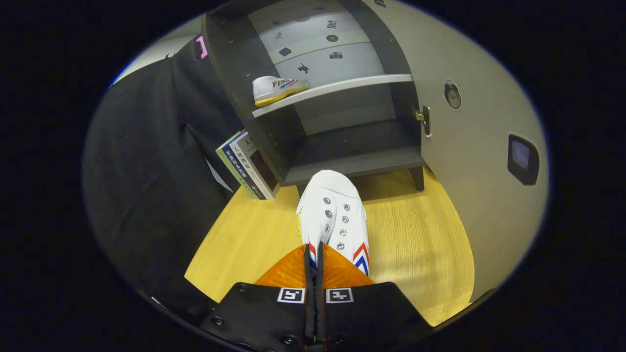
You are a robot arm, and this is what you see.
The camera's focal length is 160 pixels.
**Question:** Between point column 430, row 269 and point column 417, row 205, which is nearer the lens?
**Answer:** The nearer to the camera, of point column 417, row 205 and point column 430, row 269, is point column 430, row 269.

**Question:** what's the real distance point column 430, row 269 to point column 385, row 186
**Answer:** The actual distance between point column 430, row 269 and point column 385, row 186 is close to 256 millimetres.

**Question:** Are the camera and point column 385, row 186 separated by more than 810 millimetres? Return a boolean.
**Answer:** false

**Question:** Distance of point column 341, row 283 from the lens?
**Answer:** Measured from the camera, point column 341, row 283 is 78 millimetres away.

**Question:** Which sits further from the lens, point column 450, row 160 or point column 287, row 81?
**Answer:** Of point column 287, row 81 and point column 450, row 160, the one sitting further away is point column 287, row 81.

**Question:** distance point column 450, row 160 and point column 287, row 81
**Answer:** The direct distance between point column 450, row 160 and point column 287, row 81 works out to 350 millimetres.

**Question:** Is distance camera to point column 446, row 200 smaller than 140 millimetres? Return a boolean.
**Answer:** false

